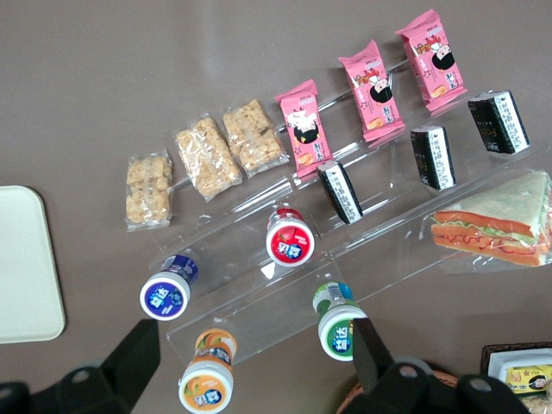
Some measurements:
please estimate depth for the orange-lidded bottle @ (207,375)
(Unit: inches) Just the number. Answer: 13.3
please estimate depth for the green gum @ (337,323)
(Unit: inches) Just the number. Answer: 13.0
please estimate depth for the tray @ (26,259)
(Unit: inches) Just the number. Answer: 21.3
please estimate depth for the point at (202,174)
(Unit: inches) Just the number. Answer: 19.2
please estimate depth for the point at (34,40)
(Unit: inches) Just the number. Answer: 19.0
